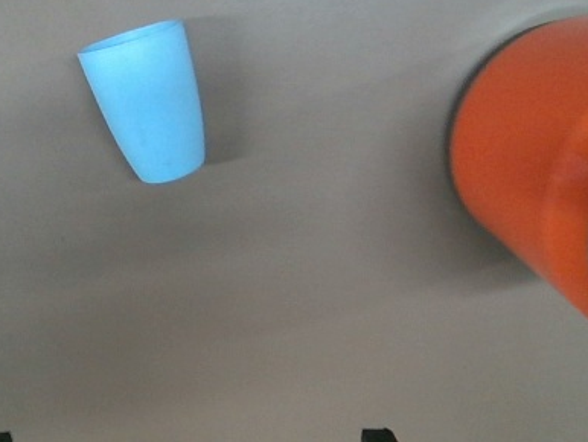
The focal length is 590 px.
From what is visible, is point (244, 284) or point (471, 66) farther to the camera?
point (244, 284)

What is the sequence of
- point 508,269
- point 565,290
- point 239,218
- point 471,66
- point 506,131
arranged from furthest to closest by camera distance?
point 508,269 → point 239,218 → point 471,66 → point 506,131 → point 565,290

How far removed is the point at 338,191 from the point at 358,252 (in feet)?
0.192

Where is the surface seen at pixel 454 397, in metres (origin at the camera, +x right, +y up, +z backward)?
(0.151, -0.167, -0.578)

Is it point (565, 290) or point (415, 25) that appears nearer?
point (565, 290)

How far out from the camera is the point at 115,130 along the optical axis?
41.9cm

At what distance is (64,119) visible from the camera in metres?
0.460

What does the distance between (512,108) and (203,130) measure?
0.741 ft

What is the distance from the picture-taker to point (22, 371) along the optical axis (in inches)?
21.28

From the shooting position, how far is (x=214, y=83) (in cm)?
45.9

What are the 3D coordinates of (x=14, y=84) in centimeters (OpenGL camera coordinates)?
(-22.2, 10.9, -44.7)

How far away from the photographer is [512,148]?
0.379 meters

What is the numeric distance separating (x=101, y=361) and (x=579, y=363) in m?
0.446

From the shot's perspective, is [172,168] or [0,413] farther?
[0,413]

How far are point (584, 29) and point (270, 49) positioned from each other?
21.1 cm

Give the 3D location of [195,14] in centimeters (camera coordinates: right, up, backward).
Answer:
(-7.4, 15.6, -44.0)

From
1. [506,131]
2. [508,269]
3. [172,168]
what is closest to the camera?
[506,131]

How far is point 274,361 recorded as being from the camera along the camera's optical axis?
1.815 feet

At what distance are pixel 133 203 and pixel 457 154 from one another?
262mm

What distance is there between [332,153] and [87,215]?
214 mm

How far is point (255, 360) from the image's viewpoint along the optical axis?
551 millimetres

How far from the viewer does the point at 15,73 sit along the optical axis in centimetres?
44.4

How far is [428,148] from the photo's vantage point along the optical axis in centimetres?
48.9
